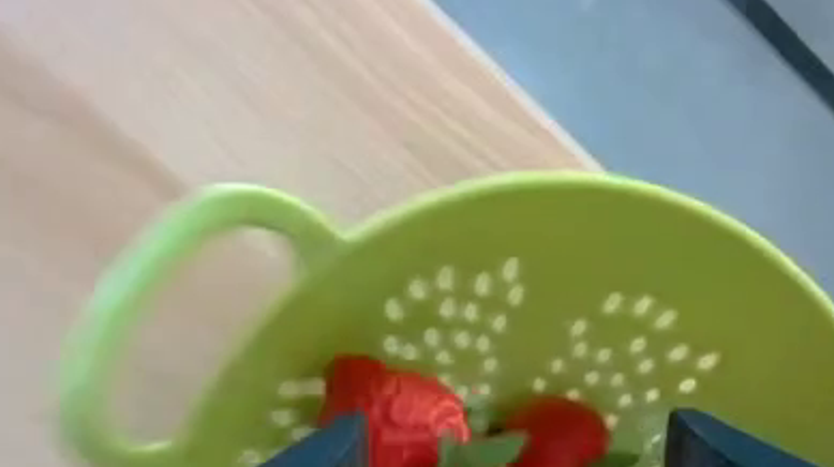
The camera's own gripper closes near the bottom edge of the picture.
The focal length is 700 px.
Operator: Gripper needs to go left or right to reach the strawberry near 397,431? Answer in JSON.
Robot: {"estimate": "left"}
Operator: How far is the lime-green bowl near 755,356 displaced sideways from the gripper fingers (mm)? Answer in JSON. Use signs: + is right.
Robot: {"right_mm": 56}
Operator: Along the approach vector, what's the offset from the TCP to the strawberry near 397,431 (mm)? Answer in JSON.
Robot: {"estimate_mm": 36}
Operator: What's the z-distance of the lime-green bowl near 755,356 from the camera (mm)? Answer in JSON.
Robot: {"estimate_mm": 161}
